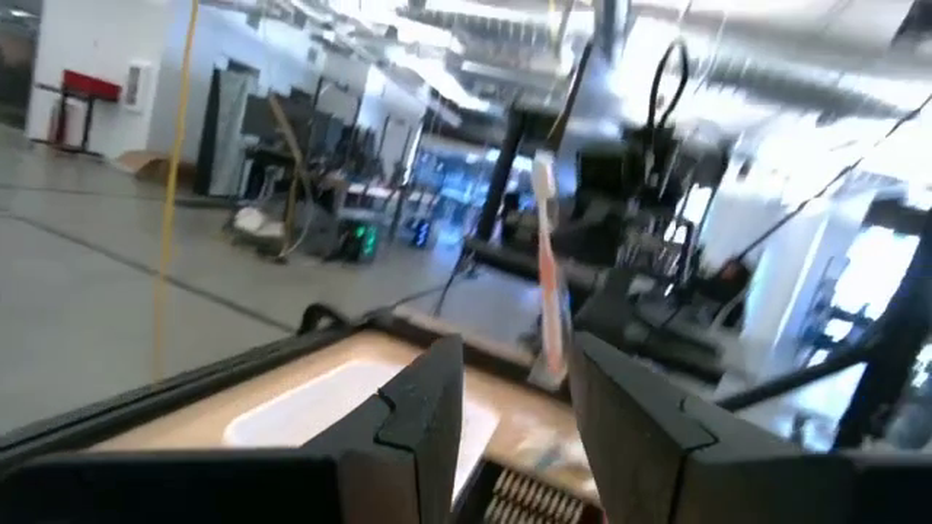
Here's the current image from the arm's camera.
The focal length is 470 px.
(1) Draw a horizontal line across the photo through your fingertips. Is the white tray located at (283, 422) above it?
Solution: No
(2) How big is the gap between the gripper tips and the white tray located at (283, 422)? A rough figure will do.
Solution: Approx. 0.31 m
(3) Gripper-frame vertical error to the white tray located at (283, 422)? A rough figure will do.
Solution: Down by 0.18 m
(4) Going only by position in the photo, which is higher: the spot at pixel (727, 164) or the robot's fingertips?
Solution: The spot at pixel (727, 164)
